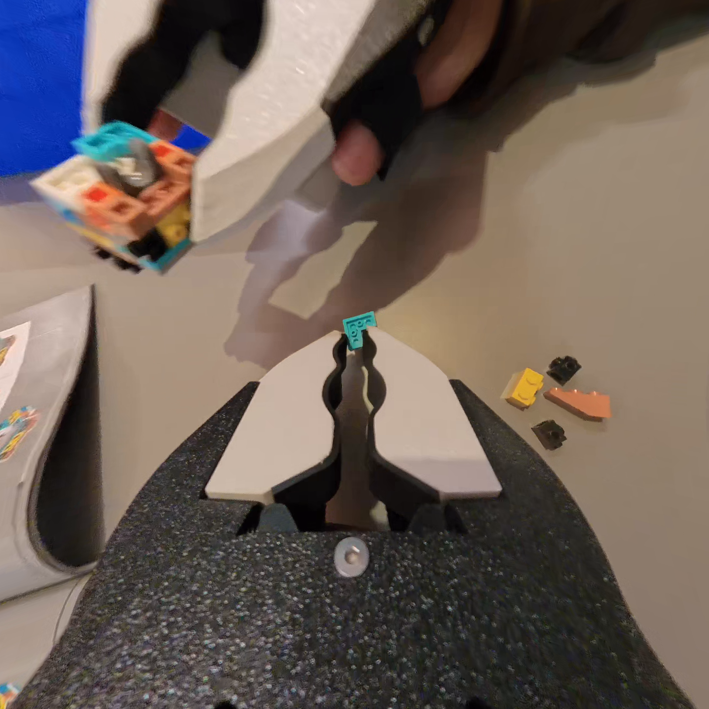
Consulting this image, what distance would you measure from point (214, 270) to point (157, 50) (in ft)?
0.369

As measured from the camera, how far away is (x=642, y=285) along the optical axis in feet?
0.491

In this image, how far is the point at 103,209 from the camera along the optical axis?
7.8cm

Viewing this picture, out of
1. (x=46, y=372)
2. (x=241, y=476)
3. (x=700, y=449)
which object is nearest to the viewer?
(x=241, y=476)

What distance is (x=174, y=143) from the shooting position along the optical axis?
0.211 m

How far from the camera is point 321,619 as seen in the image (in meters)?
0.043

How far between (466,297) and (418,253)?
38 millimetres

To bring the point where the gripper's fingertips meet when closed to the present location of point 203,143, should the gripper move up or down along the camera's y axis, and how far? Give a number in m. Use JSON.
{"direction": "up", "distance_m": 0.144}

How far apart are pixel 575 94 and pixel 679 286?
0.435ft

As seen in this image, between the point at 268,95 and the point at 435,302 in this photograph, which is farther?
the point at 435,302

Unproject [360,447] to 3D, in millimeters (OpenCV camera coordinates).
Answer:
(3, 47, 152)

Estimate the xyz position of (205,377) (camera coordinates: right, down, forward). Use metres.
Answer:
(-0.087, 0.014, 0.174)

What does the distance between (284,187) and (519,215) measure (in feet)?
0.459

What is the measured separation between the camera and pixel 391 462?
0.069m

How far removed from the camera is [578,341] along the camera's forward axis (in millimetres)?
148

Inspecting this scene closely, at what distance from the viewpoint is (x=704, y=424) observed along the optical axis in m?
0.132

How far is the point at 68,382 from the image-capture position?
0.168m

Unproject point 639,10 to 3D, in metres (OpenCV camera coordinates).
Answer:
(0.153, -0.185, 0.160)

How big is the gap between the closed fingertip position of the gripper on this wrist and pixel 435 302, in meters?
0.053

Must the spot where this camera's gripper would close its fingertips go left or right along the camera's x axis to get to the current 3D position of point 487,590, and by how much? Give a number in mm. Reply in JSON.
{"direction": "right", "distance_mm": 21}

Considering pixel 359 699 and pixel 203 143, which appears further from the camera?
pixel 203 143

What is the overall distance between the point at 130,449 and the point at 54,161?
0.776 ft

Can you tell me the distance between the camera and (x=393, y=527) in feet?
0.460

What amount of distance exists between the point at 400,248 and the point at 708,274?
5.96 inches

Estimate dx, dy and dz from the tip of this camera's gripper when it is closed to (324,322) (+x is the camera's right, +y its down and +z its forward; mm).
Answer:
(-17, -9, 27)

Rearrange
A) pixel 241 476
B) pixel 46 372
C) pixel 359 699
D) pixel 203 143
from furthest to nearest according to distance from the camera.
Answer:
pixel 203 143, pixel 46 372, pixel 241 476, pixel 359 699

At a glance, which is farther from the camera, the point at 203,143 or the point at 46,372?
the point at 203,143
